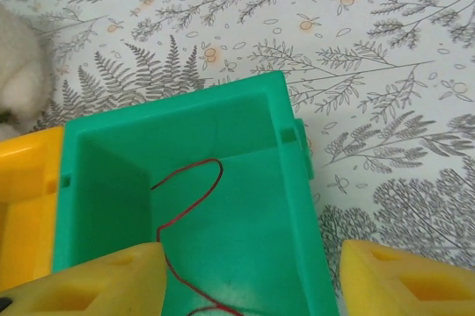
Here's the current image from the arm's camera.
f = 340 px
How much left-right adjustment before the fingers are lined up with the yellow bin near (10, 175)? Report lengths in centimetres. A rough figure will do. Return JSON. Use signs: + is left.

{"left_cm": 15}

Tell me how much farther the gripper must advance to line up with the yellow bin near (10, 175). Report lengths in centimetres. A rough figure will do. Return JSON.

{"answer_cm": 11}

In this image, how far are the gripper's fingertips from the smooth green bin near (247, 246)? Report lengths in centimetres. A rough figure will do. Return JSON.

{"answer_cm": 12}

